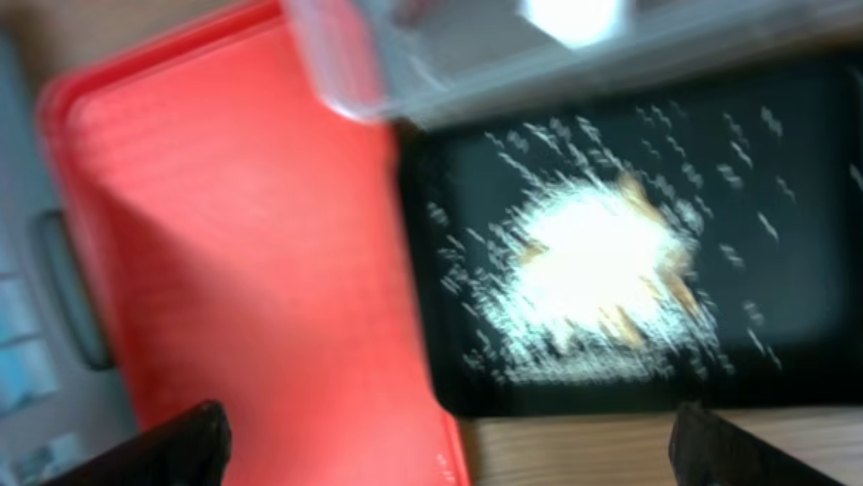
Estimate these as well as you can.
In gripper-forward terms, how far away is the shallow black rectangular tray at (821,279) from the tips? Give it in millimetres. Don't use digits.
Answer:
One hundred sixty millimetres
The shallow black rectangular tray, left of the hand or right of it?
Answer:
Right
